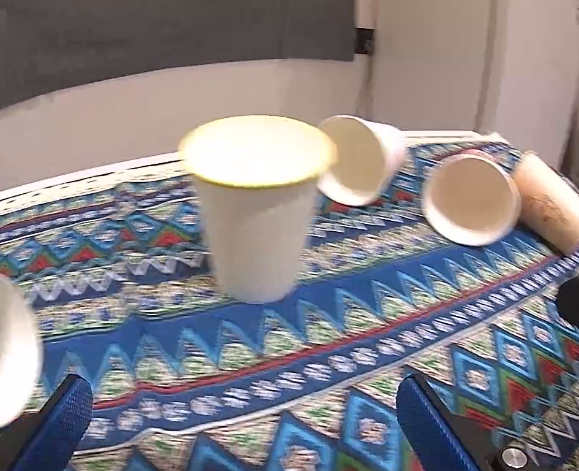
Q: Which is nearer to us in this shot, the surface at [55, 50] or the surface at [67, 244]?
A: the surface at [67, 244]
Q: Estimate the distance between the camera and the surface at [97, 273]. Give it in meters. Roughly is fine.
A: 0.23 meters
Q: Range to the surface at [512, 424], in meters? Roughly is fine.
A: 0.15 meters
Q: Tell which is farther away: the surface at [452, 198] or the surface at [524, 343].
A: the surface at [452, 198]
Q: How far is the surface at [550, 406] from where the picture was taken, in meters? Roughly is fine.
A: 0.16 meters
